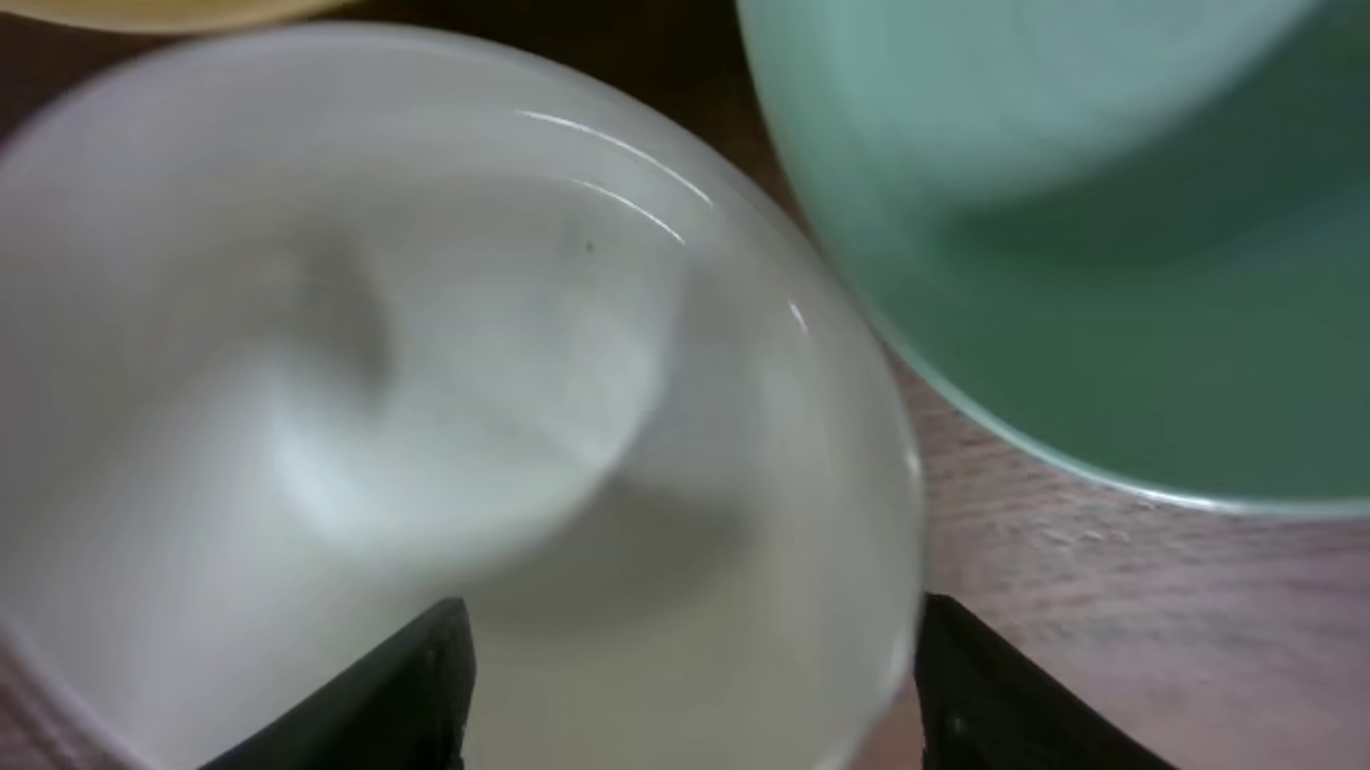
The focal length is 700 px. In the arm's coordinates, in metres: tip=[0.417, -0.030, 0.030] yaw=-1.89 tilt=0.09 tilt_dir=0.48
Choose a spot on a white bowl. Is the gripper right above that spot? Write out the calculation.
White bowl: pixel (439, 351)
Going straight down, the gripper lands at: (691, 504)
Offset right in the image ≈ -0.044 m
Offset up in the image ≈ 0.028 m
Image right, in the arm's axes = (cos(yaw), sin(yaw)) = (cos(-1.89), sin(-1.89)) = (-0.314, -0.949)
Image up, in the arm's axes = (-sin(yaw), cos(yaw)) = (0.949, -0.314)
Move = offset right × image right + offset up × image up = -0.044 × (-0.314, -0.949) + 0.028 × (0.949, -0.314) = (0.040, 0.033) m
Target = tip + move = (0.417, -0.030) + (0.040, 0.033) = (0.457, 0.003) m
Length of the move = √(0.040² + 0.033²) = 0.052 m
Lined up (within 0.02 m)? 0.052 ≥ 0.02, so no
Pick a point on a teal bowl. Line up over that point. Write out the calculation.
Teal bowl: pixel (1077, 163)
Going straight down, the gripper lands at: (691, 504)
Offset right in the image ≈ 0.057 m
Offset up in the image ≈ 0.060 m
Image right, in the arm's axes = (cos(yaw), sin(yaw)) = (cos(-1.89), sin(-1.89)) = (-0.314, -0.949)
Image up, in the arm's axes = (-sin(yaw), cos(yaw)) = (0.949, -0.314)
Move = offset right × image right + offset up × image up = 0.057 × (-0.314, -0.949) + 0.060 × (0.949, -0.314) = (0.039, -0.073) m
Target = tip + move = (0.417, -0.030) + (0.039, -0.073) = (0.456, -0.103) m
Length of the move = √(0.039² + (-0.073)²) = 0.083 m
Already lined up (within 0.02 m)? 0.083 ≥ 0.02, so no
